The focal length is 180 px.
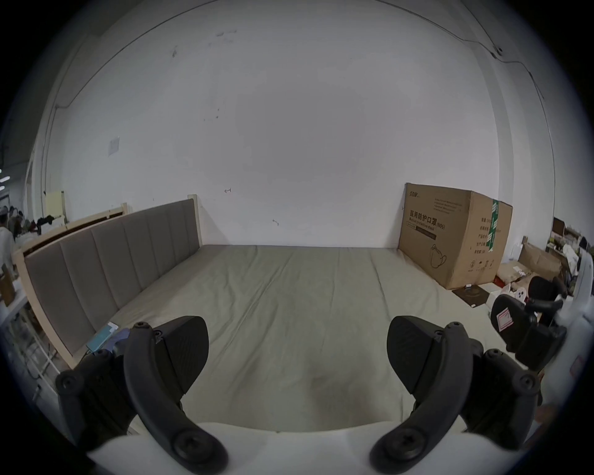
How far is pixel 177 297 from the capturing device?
585 millimetres

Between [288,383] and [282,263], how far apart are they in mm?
654

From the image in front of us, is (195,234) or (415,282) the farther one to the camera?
(195,234)

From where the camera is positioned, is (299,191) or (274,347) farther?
(299,191)

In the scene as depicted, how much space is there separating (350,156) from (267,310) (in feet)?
3.290

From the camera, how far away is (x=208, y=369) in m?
0.324

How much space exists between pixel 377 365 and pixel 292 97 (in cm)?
138.3

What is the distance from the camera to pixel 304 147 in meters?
1.016

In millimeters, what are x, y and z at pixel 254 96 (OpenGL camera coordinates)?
(-283, 940, -901)

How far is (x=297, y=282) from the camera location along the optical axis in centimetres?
75.3

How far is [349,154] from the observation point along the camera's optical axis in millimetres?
1018

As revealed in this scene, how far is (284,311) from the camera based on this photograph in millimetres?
571

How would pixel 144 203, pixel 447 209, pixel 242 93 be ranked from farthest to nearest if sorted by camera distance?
pixel 144 203 > pixel 242 93 > pixel 447 209

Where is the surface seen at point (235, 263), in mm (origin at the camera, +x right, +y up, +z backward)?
(-340, -137, -920)

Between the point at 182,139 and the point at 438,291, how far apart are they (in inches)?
71.44

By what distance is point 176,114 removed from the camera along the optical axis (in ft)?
2.952

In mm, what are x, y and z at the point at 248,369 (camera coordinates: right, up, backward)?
(-121, -324, -347)

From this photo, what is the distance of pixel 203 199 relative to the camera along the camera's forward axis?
43.98 inches

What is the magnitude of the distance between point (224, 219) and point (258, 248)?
32.5cm

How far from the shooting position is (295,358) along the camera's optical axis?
388 millimetres

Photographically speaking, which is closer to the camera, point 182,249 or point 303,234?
point 182,249

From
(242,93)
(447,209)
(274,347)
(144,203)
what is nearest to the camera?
(274,347)

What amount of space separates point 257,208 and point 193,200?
1.530 feet
